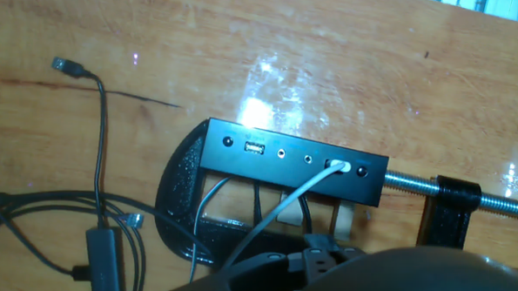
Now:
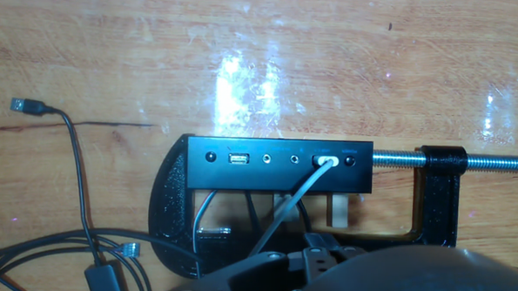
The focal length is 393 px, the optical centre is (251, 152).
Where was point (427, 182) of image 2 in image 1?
[437, 212]
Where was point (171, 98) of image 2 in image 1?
[202, 84]
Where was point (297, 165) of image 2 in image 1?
[309, 166]
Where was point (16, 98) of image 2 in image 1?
[59, 58]
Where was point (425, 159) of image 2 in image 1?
[438, 189]
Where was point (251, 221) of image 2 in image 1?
[254, 214]
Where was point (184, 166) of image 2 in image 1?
[200, 148]
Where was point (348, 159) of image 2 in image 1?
[361, 170]
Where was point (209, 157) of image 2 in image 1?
[226, 141]
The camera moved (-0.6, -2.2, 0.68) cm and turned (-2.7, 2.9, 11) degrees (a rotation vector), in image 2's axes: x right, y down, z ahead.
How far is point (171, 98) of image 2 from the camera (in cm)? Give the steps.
Match in image 1: (202, 84)
Lens distortion: small
Without the rotation = (202, 84) rotated by (2.7, -2.9, -11) degrees = (167, 77)
Shift in y = 77 − 98 = -21 px
Pixels from centre = 77 − 152 = -75 px
Depth = (focal length × move down − pixels from centre × move ahead) / shift = (393 × (-2.2) − (-75) × 0.68) / (-21) = (-864.6 − (-51)) / (-21) = -813.6 / (-21) = 38.7 cm
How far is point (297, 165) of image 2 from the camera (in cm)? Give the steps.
Match in image 1: (309, 166)
Lens distortion: small
Without the rotation = (309, 166) rotated by (2.7, -2.9, -11) degrees = (289, 138)
Shift in y = 138 − 165 = -27 px
Pixels from centre = 138 − 152 = -14 px
Depth = (focal length × move down − pixels from centre × move ahead) / shift = (393 × (-2.2) − (-14) × 0.68) / (-27) = (-864.6 − (-9.52)) / (-27) = -855.08 / (-27) = 31.7 cm
